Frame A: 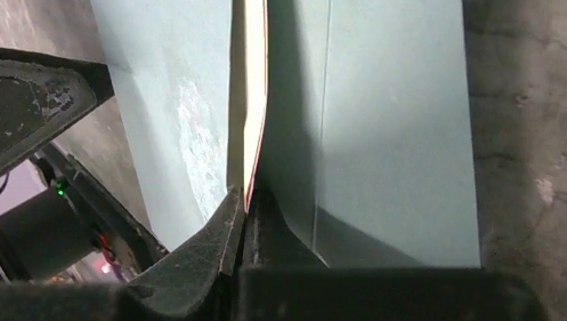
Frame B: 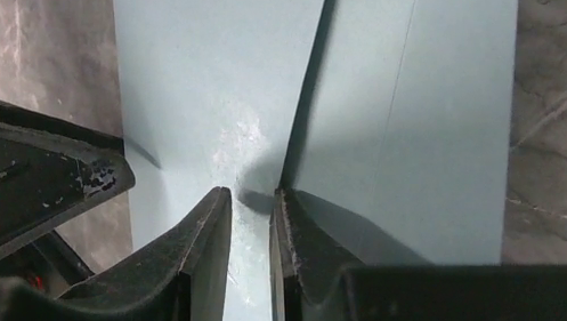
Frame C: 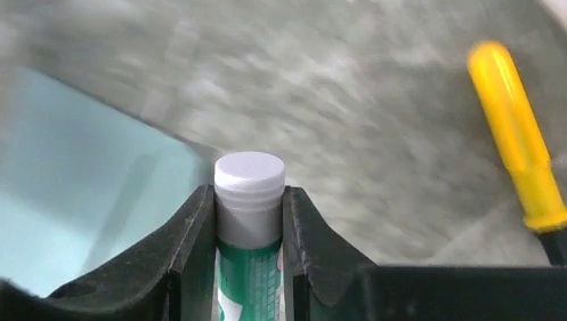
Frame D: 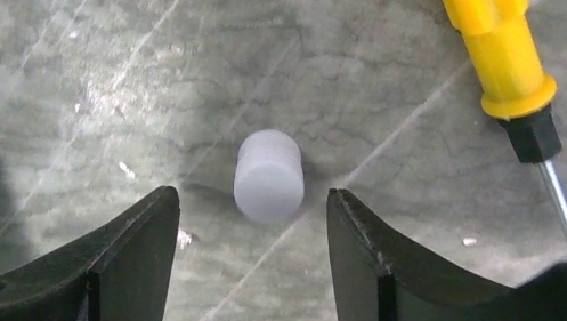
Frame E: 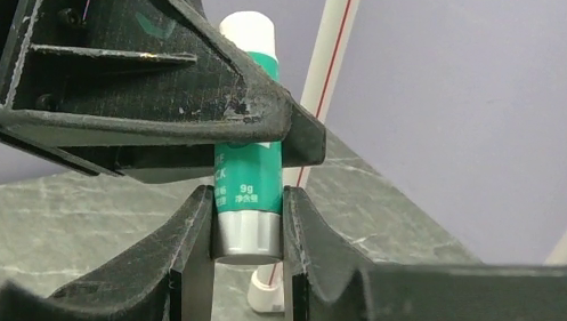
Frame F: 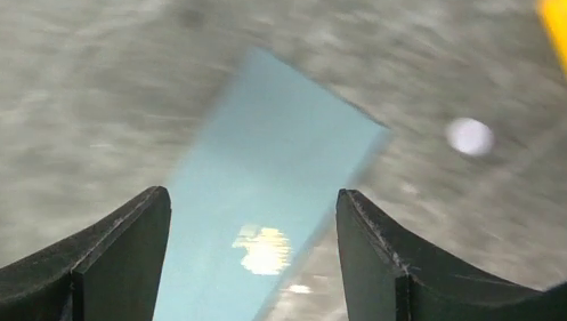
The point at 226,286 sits 34 centimeters from the camera.
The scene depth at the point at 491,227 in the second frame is 11 centimeters.
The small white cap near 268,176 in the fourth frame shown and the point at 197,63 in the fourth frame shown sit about 4 centimeters from each other.
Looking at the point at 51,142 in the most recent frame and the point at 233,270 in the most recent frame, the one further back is the point at 51,142 in the most recent frame.
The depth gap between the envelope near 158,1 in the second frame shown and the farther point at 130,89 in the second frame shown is 3 centimeters.
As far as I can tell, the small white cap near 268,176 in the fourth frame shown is 14 centimeters from the camera.
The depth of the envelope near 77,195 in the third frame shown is 28 centimeters.
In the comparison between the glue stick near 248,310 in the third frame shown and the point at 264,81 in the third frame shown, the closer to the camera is the glue stick near 248,310 in the third frame shown.
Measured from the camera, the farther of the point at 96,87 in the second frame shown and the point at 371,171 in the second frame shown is the point at 96,87 in the second frame shown.
